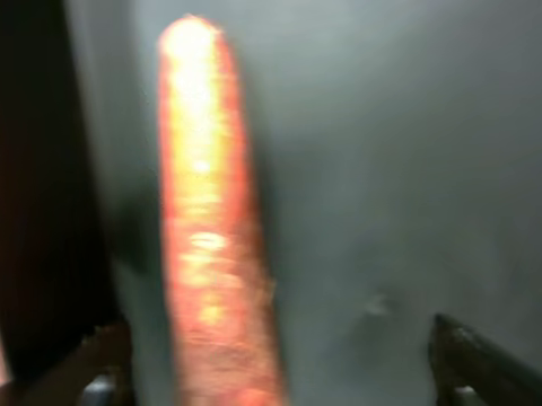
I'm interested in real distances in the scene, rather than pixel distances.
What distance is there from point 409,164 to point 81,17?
4.01 inches

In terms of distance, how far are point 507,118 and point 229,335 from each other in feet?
0.354

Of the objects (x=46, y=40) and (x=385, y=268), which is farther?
(x=385, y=268)

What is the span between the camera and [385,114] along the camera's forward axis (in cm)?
11.1

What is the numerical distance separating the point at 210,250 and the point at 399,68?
0.252 ft

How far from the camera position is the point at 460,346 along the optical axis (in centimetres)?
7.7

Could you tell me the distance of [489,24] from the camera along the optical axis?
0.108 meters

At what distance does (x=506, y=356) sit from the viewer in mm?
69

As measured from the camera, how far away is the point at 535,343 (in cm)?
13.3

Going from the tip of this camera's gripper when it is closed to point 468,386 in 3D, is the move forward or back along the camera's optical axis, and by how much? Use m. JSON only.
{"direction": "back", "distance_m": 0.020}

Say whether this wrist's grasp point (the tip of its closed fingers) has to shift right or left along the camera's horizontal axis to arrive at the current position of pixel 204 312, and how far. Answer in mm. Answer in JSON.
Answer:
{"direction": "left", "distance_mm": 19}

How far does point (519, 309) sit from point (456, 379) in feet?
0.231

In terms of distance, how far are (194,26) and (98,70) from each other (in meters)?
0.030

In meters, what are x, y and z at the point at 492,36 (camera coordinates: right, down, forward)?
(0.068, -0.051, 0.109)

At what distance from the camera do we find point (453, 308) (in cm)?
12.7

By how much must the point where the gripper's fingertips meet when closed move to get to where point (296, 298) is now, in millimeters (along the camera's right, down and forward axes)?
(6, -3, 24)

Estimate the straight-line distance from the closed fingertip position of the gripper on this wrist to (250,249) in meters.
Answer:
0.023

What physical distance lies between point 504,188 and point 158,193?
111 mm

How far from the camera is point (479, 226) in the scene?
0.396 ft

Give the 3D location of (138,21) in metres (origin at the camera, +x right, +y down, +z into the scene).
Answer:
(-0.036, -0.049, 0.100)

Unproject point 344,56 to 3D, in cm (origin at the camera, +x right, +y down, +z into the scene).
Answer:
(2.2, -4.3, 10.7)

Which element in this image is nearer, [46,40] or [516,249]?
[46,40]

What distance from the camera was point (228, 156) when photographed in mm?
95

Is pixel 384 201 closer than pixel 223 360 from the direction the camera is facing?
No

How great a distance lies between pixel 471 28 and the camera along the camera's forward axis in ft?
0.355
